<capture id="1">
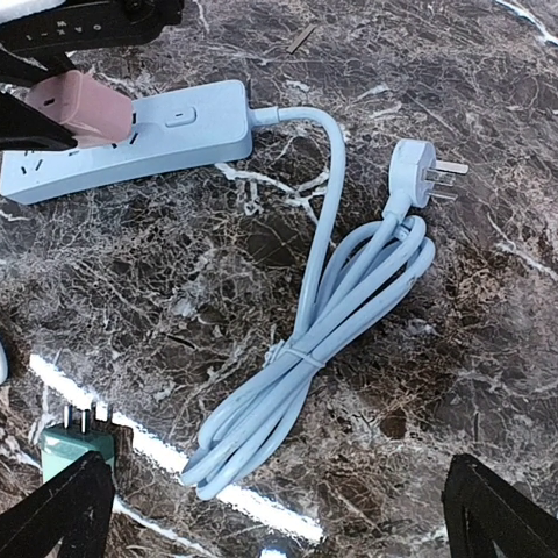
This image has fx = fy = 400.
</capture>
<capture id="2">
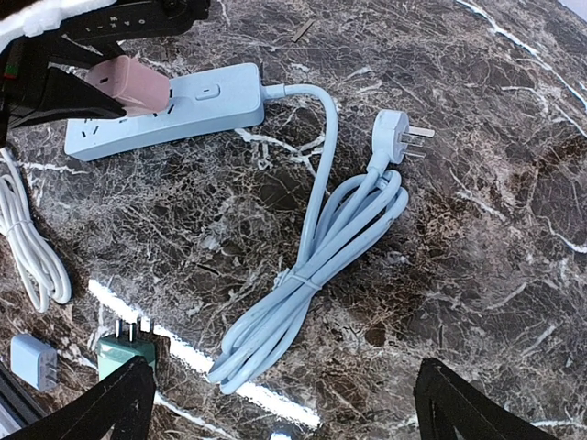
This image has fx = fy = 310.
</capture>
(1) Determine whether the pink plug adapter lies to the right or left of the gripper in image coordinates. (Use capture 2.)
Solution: left
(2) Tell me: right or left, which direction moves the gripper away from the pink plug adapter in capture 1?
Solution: right
